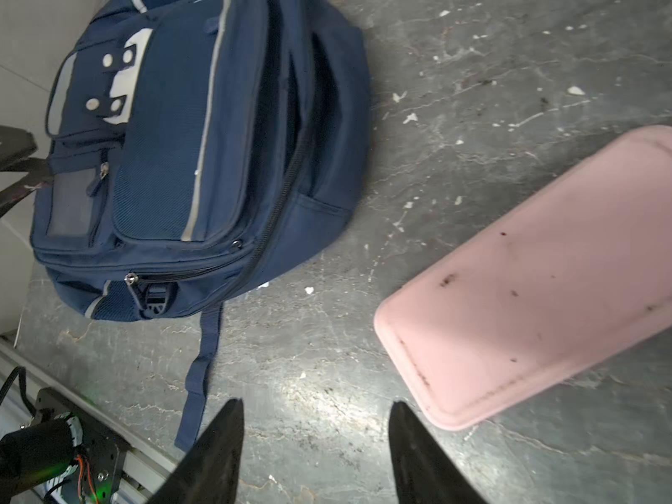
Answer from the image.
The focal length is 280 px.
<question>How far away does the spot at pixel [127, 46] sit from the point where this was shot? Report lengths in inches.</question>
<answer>12.5</answer>
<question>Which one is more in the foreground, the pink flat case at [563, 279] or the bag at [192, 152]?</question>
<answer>pink flat case</answer>
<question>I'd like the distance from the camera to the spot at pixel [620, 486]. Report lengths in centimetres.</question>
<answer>17.8</answer>
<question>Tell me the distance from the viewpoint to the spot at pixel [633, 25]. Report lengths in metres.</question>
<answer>0.206</answer>
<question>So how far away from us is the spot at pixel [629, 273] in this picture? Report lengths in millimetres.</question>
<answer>166</answer>
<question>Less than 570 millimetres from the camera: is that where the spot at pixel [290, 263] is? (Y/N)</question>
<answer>Y</answer>
